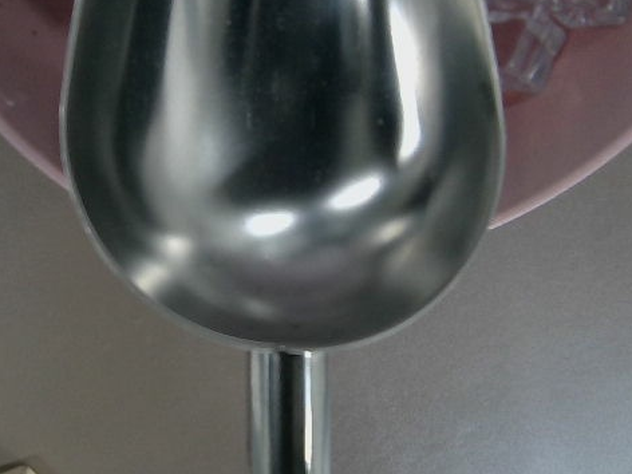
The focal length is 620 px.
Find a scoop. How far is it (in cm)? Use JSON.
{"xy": [283, 111], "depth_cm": 11.8}
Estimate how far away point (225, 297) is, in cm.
12.3
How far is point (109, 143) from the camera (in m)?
0.123
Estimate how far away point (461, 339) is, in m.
0.316
